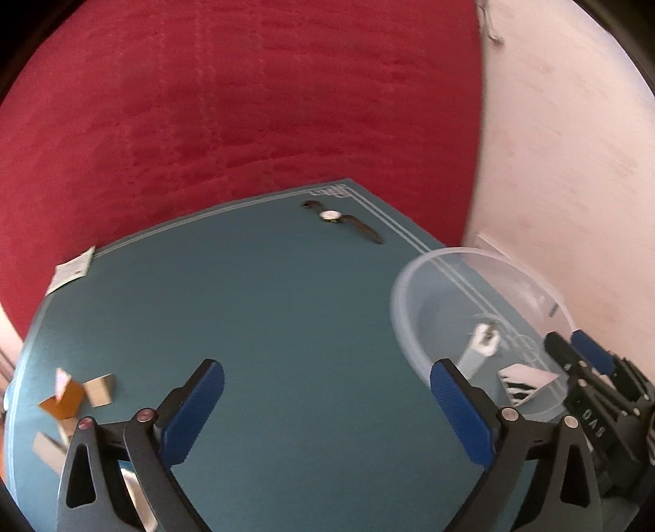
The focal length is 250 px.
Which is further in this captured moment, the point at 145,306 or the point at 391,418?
the point at 145,306

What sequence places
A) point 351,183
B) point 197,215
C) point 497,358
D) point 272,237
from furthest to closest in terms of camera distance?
point 351,183, point 197,215, point 272,237, point 497,358

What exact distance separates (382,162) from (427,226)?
28.3 centimetres

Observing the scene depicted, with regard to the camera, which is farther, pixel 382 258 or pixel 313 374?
pixel 382 258

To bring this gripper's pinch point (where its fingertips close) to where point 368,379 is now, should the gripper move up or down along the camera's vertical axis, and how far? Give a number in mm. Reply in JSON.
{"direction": "down", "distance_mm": 43}

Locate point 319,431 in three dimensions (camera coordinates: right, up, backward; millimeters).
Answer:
(-8, -109, -170)

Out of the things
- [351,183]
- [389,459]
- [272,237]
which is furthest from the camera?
[351,183]

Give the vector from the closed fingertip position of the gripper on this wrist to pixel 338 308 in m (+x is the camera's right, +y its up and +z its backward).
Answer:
(0.009, 0.014, -0.135)

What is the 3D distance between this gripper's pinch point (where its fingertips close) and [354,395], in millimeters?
84

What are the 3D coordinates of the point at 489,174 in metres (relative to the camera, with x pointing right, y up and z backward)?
(0.537, 0.384, -0.668)

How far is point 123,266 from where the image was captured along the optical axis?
13.12 inches

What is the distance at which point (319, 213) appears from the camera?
423mm

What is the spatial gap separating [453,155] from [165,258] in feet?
2.56

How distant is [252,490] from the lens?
0.13m

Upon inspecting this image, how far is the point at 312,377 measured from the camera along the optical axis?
0.676ft

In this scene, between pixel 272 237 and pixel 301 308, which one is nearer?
pixel 301 308

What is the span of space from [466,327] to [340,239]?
21.1 centimetres

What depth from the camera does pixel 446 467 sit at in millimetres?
140

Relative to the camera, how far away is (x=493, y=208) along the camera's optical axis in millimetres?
706

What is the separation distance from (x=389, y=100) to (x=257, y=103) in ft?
1.00

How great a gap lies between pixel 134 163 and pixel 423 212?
30.17 inches

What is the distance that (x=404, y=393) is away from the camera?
192 mm

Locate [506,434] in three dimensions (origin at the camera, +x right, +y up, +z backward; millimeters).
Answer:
(53, -44, -53)

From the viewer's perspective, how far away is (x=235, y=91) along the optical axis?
0.35 metres

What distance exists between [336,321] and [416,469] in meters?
0.16

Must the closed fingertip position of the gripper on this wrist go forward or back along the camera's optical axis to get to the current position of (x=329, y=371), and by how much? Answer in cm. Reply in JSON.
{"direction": "forward", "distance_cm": 8.0}

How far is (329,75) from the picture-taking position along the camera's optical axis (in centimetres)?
39.2
